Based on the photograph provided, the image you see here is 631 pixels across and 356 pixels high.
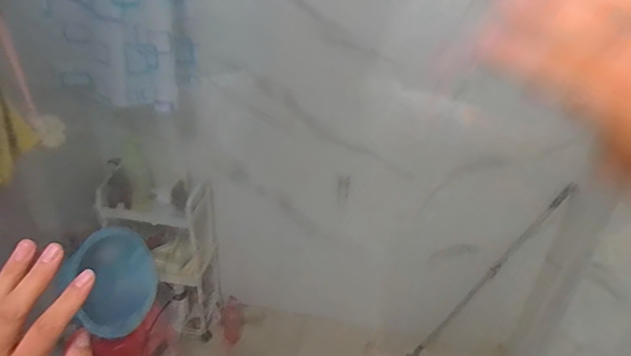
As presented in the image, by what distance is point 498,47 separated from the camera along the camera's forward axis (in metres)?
0.22

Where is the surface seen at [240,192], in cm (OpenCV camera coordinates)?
(-28.6, 5.4, 172.3)

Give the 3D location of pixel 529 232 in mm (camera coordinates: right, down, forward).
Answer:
(775, 196, 1629)

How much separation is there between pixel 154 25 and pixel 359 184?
899mm

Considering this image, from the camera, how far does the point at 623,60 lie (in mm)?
196

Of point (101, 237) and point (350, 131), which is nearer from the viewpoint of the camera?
point (101, 237)

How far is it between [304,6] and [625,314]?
4.816ft

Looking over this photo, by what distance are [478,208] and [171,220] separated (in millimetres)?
1089

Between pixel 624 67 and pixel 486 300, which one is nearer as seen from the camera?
pixel 624 67

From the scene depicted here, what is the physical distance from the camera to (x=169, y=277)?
1752mm

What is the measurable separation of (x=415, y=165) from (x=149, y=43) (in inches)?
38.98

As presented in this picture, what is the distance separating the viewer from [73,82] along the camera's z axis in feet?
4.39

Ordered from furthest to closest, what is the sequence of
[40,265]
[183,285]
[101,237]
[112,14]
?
[183,285] → [101,237] → [112,14] → [40,265]

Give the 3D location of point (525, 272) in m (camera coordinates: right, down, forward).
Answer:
(0.788, 0.353, 1.686)

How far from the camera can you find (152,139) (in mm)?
1541

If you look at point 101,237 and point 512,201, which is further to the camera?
point 512,201

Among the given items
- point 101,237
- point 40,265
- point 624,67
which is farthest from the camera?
point 101,237

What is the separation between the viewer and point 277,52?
4.981 ft

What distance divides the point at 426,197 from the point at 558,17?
154.5 cm

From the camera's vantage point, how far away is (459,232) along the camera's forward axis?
1708mm

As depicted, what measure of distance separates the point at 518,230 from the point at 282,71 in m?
1.01

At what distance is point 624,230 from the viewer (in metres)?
1.41

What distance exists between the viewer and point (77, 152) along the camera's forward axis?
1.42 metres
